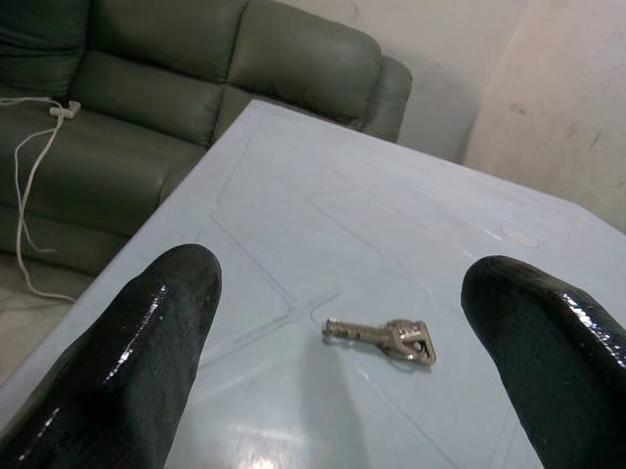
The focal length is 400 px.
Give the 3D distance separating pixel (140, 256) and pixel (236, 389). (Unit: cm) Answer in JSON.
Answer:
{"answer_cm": 9.9}
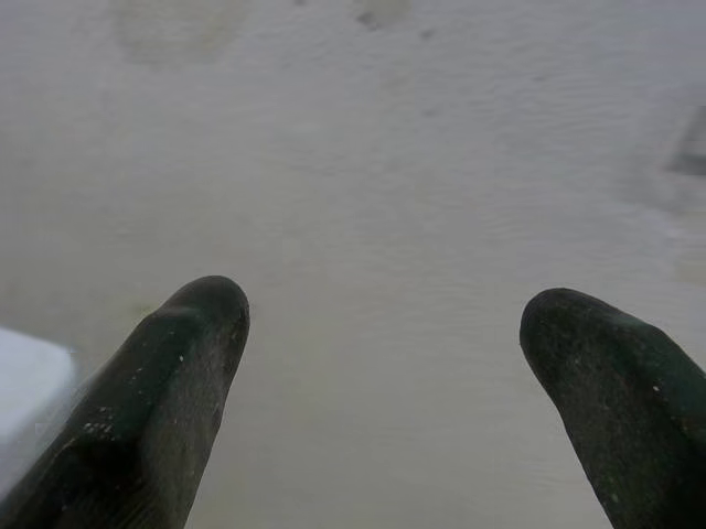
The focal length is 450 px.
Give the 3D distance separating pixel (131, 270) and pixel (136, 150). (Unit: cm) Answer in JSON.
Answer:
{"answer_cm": 8.7}
